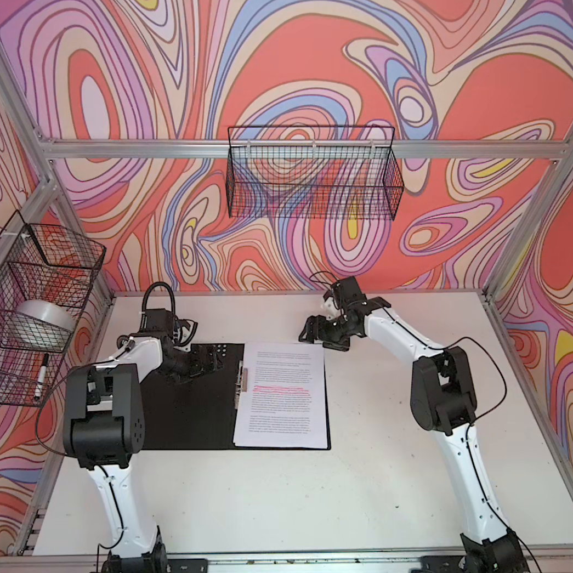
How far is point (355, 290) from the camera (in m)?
0.906
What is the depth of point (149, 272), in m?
1.219
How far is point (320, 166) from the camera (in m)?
0.991
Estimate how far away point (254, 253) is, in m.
1.175
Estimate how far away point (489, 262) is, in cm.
121.5
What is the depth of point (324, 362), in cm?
106.9
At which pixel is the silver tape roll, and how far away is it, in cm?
(46, 324), 71.3 cm
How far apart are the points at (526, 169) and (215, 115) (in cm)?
75.8
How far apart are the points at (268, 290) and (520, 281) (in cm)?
73.3
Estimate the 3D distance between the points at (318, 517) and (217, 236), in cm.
75.7
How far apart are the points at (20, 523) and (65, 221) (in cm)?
71.4
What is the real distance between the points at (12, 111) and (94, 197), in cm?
23.6
